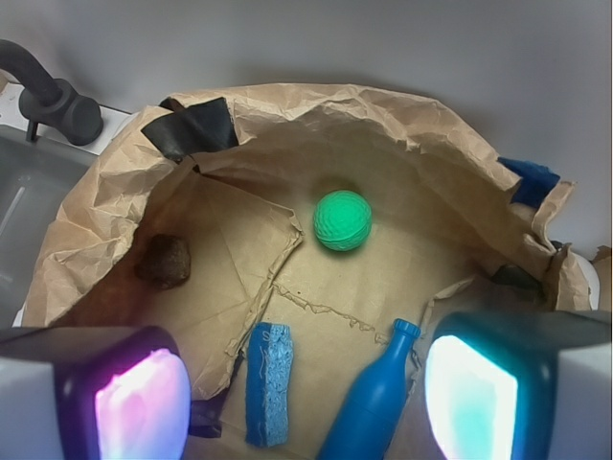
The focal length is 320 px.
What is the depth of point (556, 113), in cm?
14.6
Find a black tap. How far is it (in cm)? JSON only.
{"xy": [57, 101], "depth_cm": 23.9}
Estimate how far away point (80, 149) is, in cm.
27.7
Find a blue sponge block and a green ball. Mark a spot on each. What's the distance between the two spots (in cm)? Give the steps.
Blue sponge block: pixel (269, 384), depth ≈ 17.7 cm
Green ball: pixel (342, 220), depth ≈ 20.1 cm
Gap in the image plane ≈ 10.4 cm
Depth gap = 20.1 - 17.7 = 2.4 cm
Total distance = √(gap in the image plane² + depth gap²) = √(10.4² + 2.4²) = 10.7 cm
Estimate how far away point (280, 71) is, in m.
0.187
